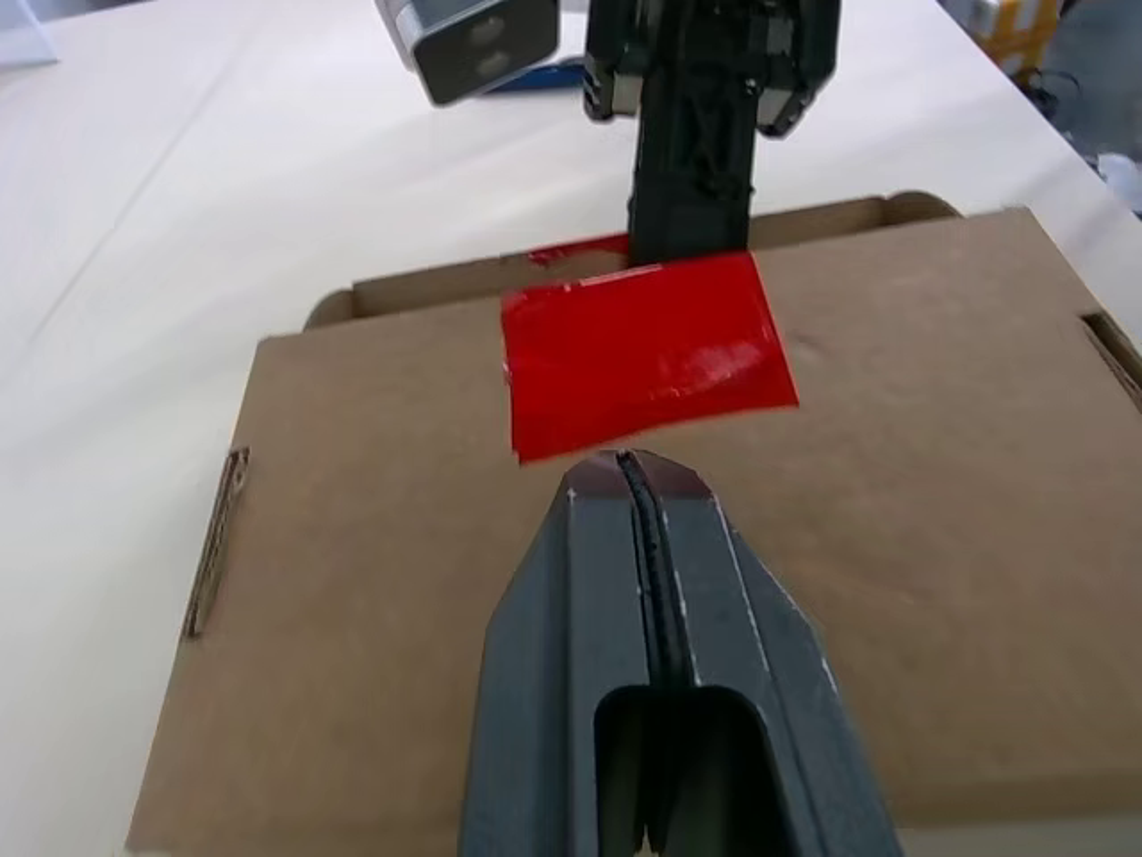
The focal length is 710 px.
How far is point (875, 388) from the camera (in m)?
0.114
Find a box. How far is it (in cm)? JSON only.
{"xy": [941, 504], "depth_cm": 10.1}
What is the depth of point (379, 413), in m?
0.129
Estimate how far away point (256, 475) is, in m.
0.126
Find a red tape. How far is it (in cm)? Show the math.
Pixel: (616, 356)
Edge pixels: (509, 378), (773, 323)
Size in pixels = sqrt((773 - 509)**2 + (378 - 323)**2) = 270 px
Actual size ~ 4.8 cm
Distance from the camera = focal length * actual size / size in pixels = 710 * 4.8 / 270 = 12.6 cm
